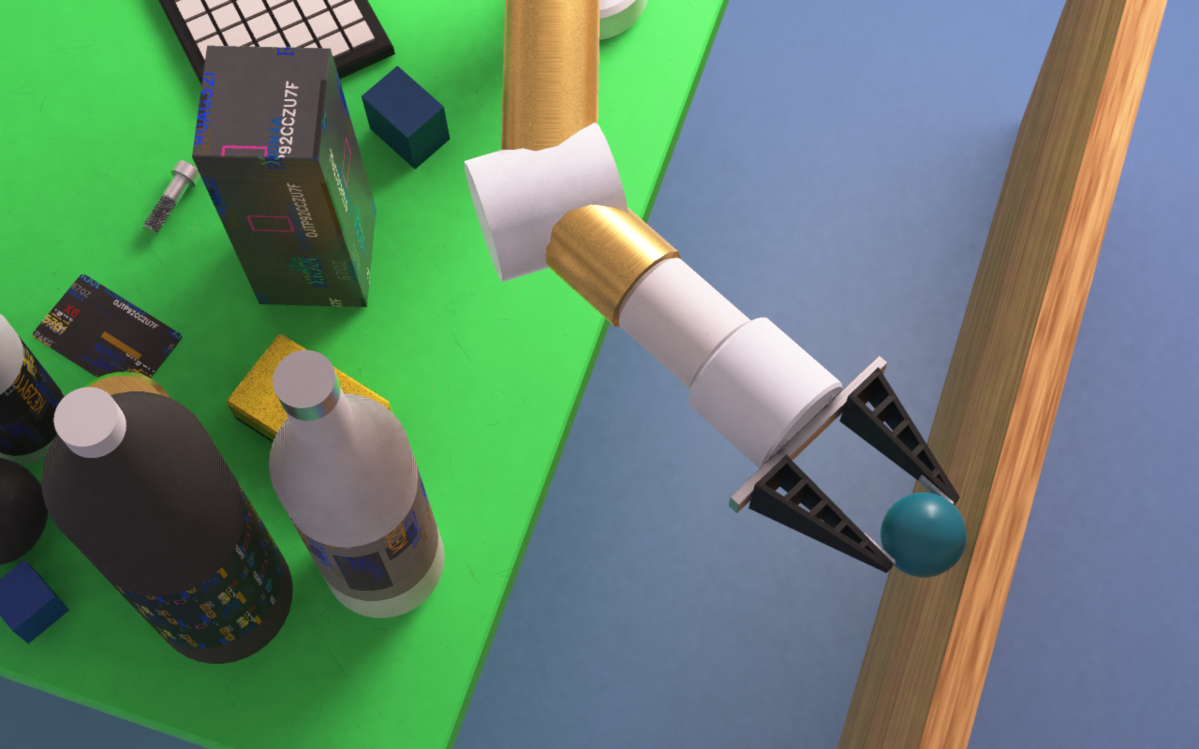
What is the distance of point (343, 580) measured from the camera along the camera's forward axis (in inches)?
42.96

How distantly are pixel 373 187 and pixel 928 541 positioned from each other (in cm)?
55.4

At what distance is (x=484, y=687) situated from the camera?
1.790m

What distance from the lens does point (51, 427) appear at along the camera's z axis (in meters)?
1.187

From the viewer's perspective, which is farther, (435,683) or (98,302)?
(98,302)

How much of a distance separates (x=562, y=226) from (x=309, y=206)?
0.241m

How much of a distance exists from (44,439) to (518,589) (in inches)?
28.08

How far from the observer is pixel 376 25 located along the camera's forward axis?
1309mm

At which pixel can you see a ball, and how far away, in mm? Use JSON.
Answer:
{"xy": [924, 535], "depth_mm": 862}

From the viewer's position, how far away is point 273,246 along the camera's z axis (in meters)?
1.163

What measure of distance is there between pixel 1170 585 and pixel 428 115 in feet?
3.117

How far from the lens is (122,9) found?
1.335 metres

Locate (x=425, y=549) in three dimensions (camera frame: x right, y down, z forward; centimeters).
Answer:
(-10.2, 10.3, 110.4)

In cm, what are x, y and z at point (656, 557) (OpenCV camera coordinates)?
(5.5, 17.9, 183.5)

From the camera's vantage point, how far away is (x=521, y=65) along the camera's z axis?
947mm

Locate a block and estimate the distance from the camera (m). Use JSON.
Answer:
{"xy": [28, 602], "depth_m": 1.139}

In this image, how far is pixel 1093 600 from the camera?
180.9cm

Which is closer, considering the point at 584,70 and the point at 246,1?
the point at 584,70

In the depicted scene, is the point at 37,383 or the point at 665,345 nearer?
the point at 665,345
